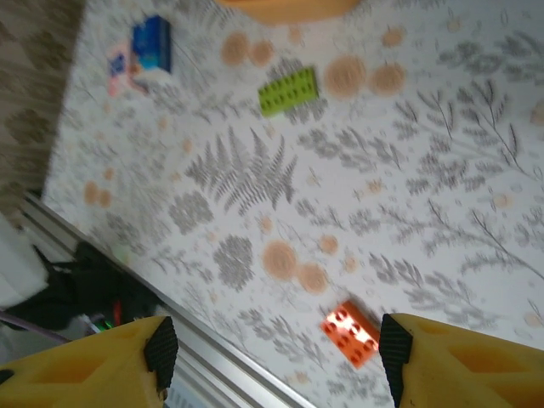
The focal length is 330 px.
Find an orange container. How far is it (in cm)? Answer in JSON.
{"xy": [269, 12], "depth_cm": 31.7}
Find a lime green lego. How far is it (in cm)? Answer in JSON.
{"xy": [295, 88], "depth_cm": 33.5}
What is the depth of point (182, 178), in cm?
42.5
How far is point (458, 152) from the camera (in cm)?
26.7
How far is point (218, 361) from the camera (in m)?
0.385
